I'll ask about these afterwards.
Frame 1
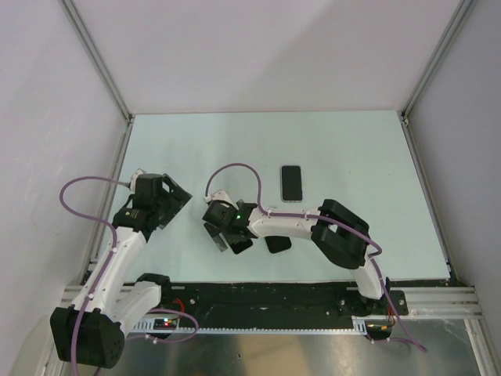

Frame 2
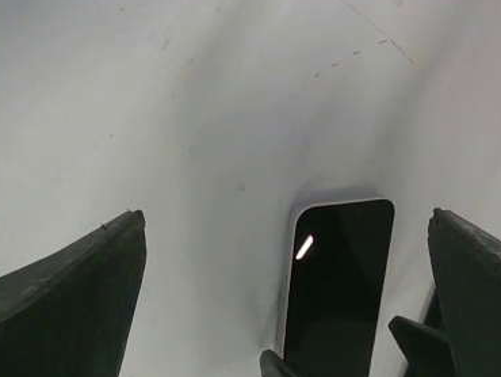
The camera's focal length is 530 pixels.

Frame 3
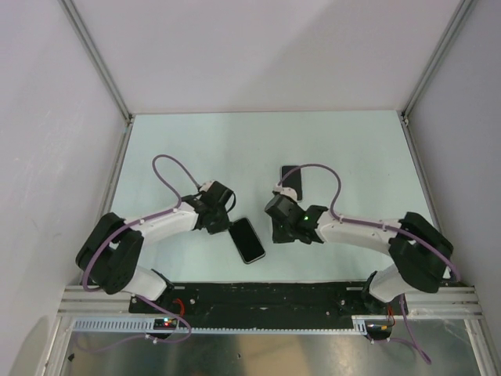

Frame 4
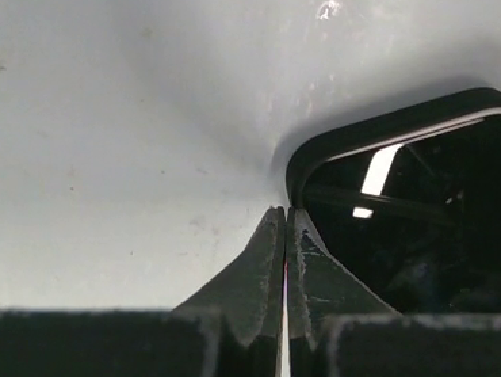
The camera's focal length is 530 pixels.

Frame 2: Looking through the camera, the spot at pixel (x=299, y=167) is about 29.2 cm away.
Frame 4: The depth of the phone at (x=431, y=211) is 15.3 cm.
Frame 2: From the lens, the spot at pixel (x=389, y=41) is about 29.2 cm away.
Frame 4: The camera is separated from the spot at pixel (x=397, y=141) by 14.3 cm.
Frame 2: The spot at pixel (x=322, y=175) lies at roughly 30.0 cm from the camera.
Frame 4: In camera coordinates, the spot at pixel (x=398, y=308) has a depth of 17.1 cm.
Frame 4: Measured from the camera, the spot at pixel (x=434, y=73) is 14.9 cm away.
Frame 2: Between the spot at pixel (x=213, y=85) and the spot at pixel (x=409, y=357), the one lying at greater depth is the spot at pixel (x=409, y=357).
